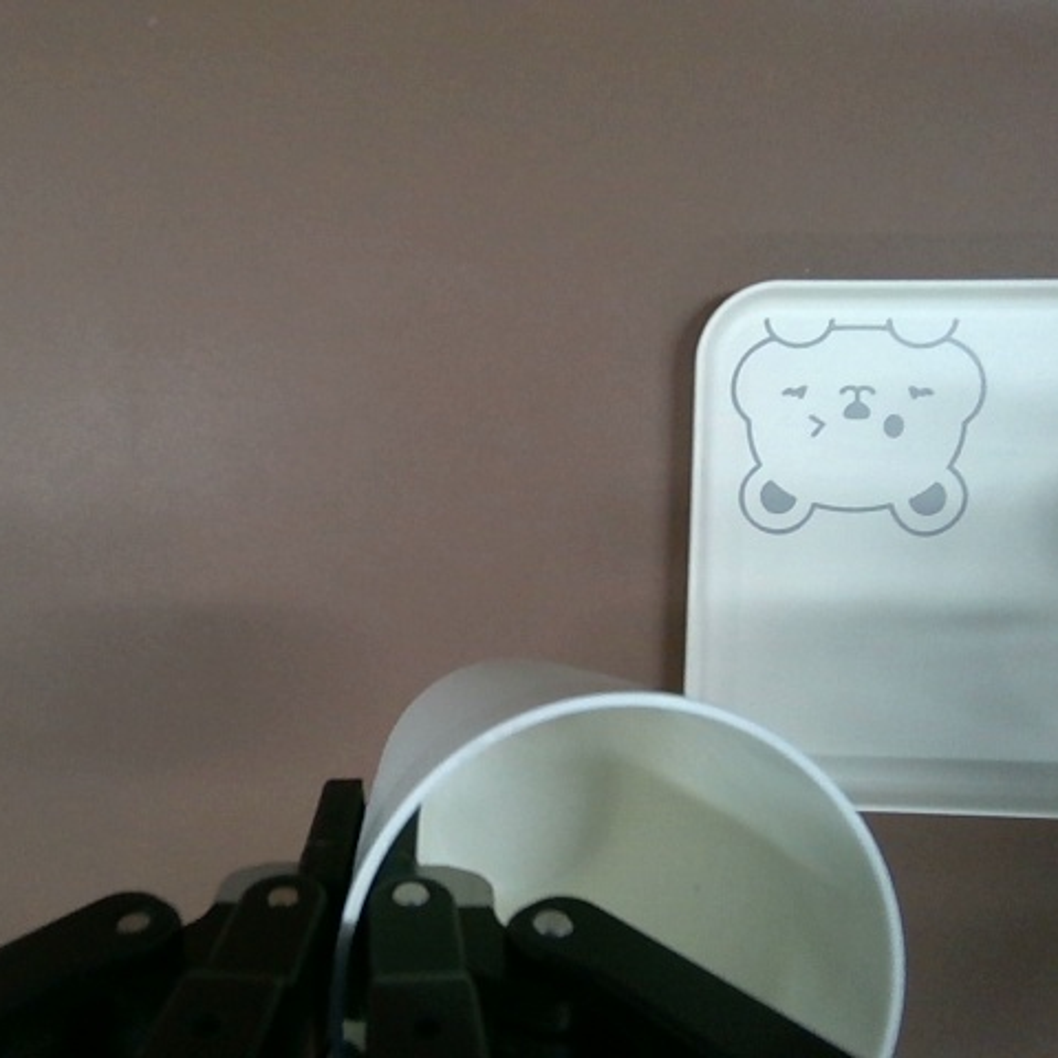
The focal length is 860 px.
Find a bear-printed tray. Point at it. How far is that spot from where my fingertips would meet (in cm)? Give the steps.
Where the fingertips would meet: pixel (367, 861), depth: about 16.4 cm
Bear-printed tray: pixel (907, 527), depth: about 35.7 cm
Forward = object depth - fingertip depth = 35.7 - 16.4 = 19.3 cm
Right of the fingertips: about 21.5 cm
Down from the fingertips: about -6.7 cm
Distance = sqrt(forward^2 + right^2 + down^2) = sqrt(19.3^2 + 21.5^2 + (-6.7)^2) = 29.7 cm
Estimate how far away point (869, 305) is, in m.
0.351
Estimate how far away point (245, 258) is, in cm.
37.6
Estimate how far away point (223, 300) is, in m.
0.378
